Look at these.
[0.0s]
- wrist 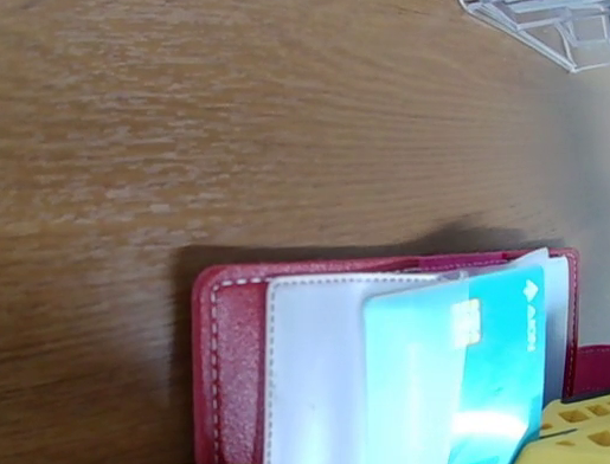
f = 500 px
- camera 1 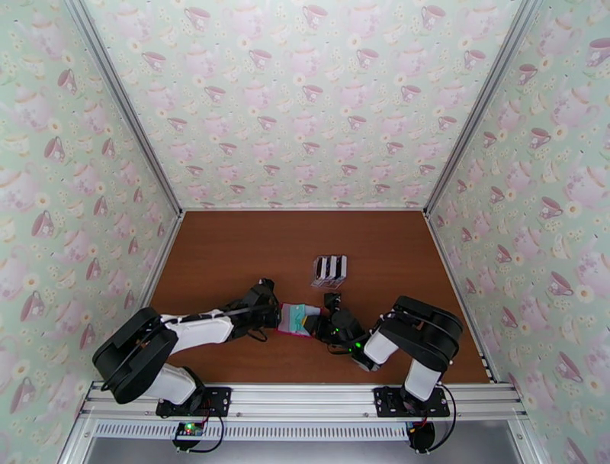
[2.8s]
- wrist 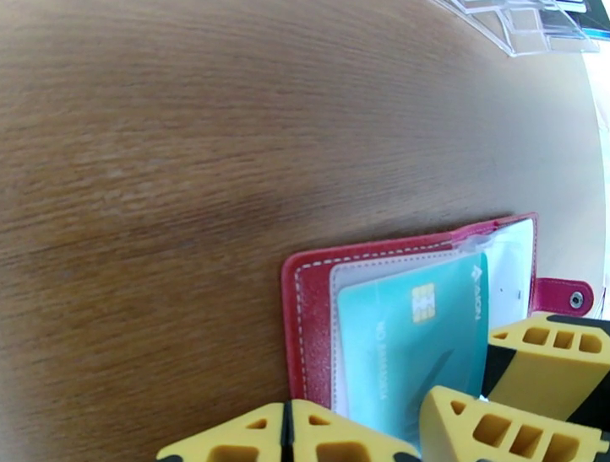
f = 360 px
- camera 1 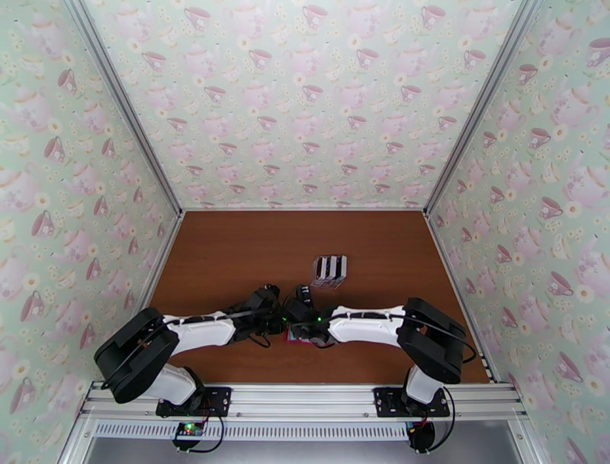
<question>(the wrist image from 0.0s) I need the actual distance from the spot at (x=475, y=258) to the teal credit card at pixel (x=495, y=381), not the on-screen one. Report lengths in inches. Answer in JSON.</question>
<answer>{"result_in": 1.3}</answer>
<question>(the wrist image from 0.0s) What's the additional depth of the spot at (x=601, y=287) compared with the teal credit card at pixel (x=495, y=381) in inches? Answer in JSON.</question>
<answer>{"result_in": 3.4}</answer>
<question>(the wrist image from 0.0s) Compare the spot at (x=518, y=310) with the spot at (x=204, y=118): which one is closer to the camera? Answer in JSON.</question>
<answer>{"result": "spot at (x=204, y=118)"}</answer>
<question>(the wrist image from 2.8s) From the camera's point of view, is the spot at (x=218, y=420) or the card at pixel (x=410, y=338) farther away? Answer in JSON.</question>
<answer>{"result": "card at pixel (x=410, y=338)"}</answer>
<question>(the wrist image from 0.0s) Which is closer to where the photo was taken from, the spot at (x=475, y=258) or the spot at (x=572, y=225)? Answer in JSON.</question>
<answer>{"result": "spot at (x=475, y=258)"}</answer>
